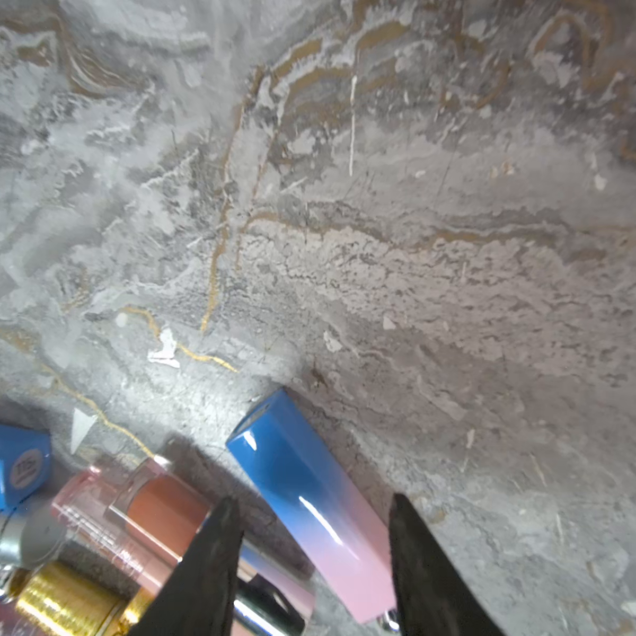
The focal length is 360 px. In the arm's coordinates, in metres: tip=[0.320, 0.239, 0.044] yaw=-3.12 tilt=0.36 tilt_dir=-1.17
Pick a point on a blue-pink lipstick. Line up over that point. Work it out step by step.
Blue-pink lipstick: pixel (297, 474)
Where the gripper would land: (325, 485)
Gap right in the picture ≈ -0.009 m
Gap up in the picture ≈ 0.003 m
Picture right, in the arm's axes = (cos(yaw), sin(yaw)) = (cos(-3.12), sin(-3.12)) = (-1.000, -0.022)
Picture up, in the arm's axes = (-sin(yaw), cos(yaw)) = (0.022, -1.000)
Move = gap right * picture right + gap up * picture up = -0.009 * (-1.000, -0.022) + 0.003 * (0.022, -1.000) = (0.009, -0.003) m
Goal = tip + move = (0.320, 0.239) + (0.009, -0.003) = (0.329, 0.236) m
Length of the move = sqrt(0.009^2 + (-0.003)^2) = 0.009 m
Lined up to begin with (within 0.02 m)? 0.009 < 0.02, so yes
